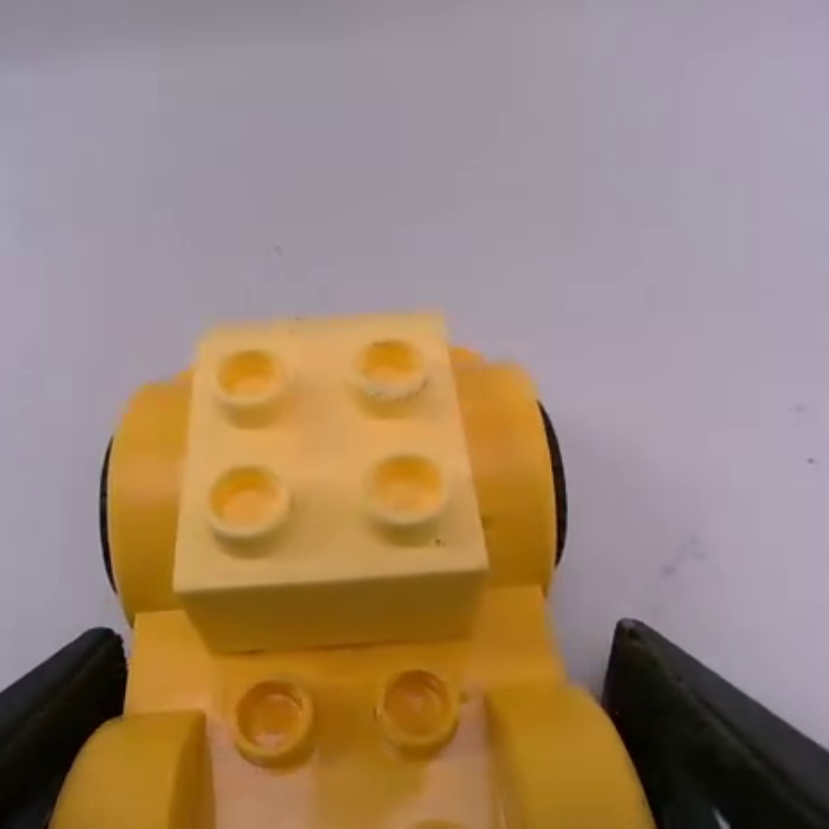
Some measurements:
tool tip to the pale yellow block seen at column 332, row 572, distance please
I'd put it at 31 mm.
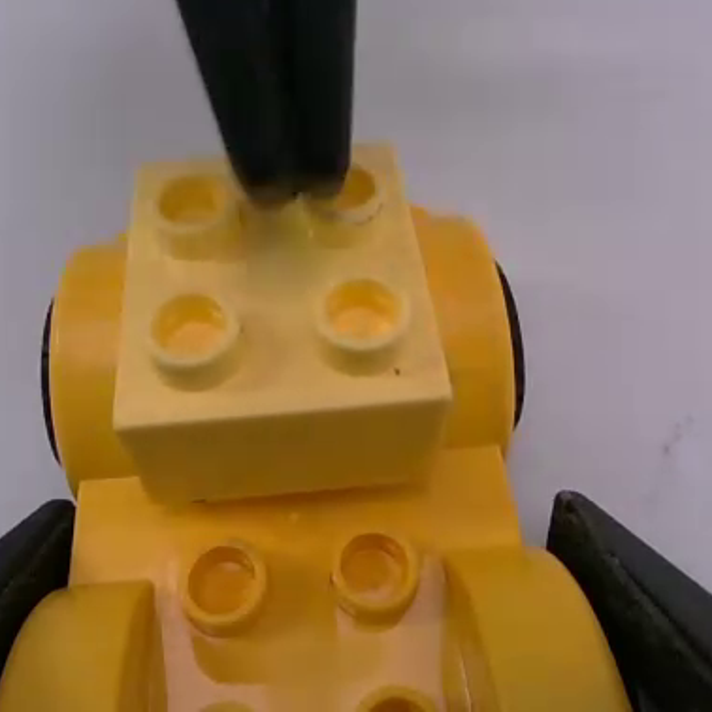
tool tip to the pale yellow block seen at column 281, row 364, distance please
I'd put it at 35 mm.
